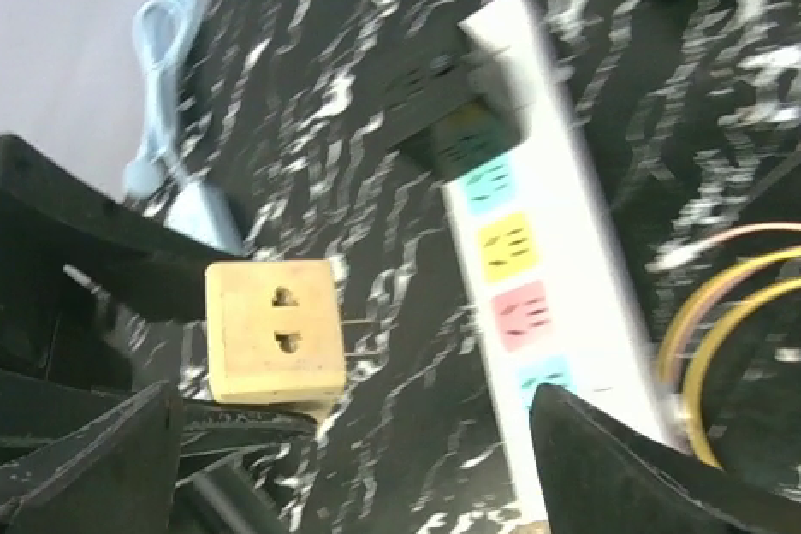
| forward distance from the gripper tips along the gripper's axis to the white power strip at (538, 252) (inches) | 6.9 |
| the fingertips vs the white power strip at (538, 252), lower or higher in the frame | lower |
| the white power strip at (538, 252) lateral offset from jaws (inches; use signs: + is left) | -3.8 |
